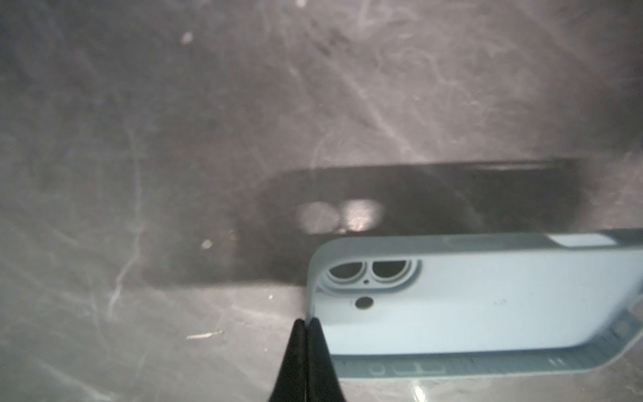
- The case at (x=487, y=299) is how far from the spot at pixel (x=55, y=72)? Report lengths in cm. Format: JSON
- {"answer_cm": 20.5}
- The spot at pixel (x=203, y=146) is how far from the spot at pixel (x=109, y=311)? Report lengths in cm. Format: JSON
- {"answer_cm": 9.4}
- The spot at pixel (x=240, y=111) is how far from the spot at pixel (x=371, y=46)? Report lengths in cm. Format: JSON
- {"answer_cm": 5.4}
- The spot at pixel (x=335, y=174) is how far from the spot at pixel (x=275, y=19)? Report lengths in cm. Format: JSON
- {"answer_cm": 5.6}
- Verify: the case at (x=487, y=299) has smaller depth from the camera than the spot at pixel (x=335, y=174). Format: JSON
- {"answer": false}
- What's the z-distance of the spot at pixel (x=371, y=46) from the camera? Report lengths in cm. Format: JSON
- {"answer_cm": 8.2}
